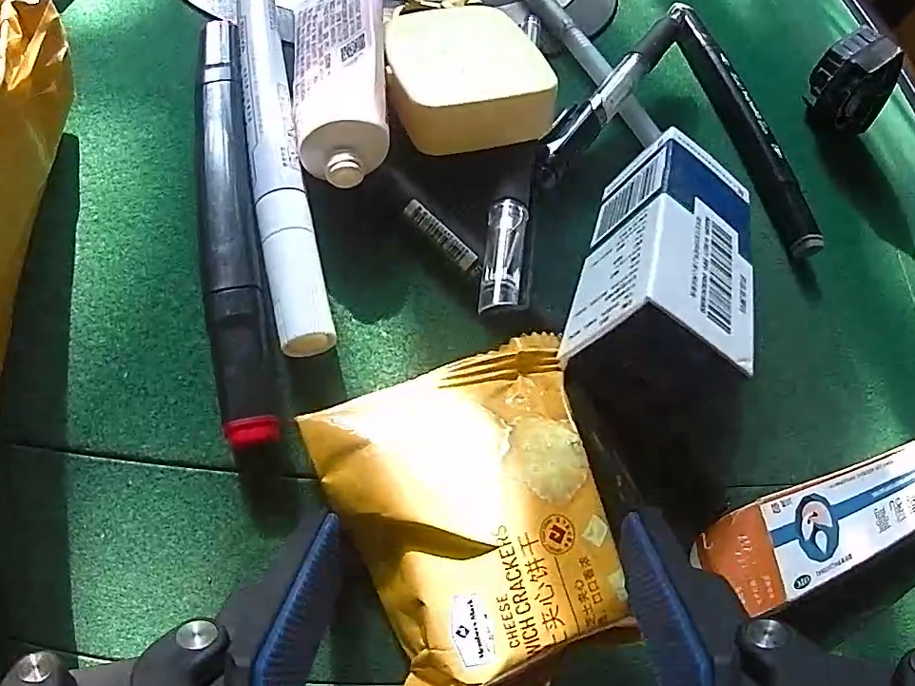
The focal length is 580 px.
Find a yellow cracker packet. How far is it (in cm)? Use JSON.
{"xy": [481, 523], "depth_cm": 11.8}
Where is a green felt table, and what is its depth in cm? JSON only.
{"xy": [763, 44], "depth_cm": 28.2}
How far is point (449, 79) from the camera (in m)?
0.149
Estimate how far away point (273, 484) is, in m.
0.128
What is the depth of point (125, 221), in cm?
13.6
